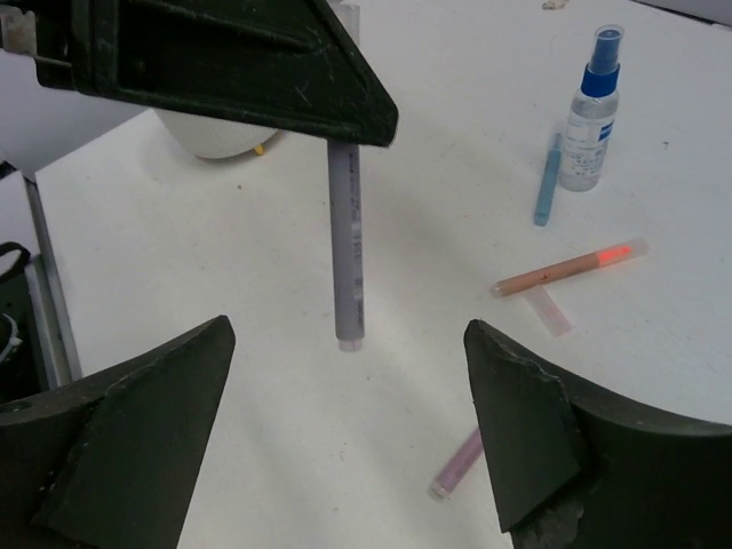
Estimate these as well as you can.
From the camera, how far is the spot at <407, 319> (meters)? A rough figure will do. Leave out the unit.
0.35
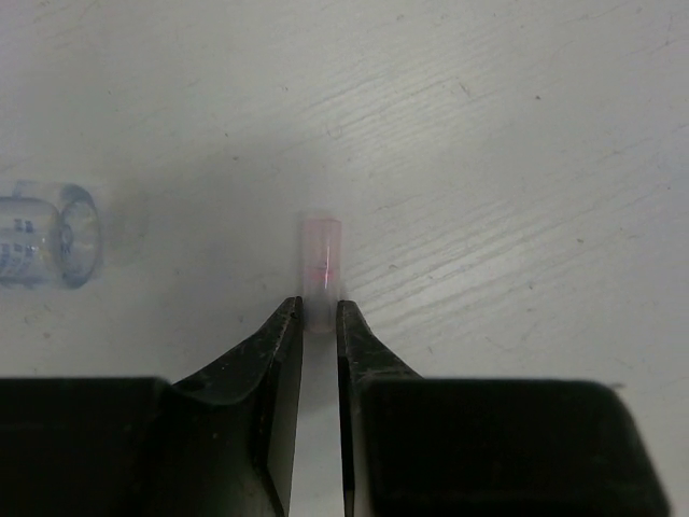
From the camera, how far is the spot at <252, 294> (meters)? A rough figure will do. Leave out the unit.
0.15
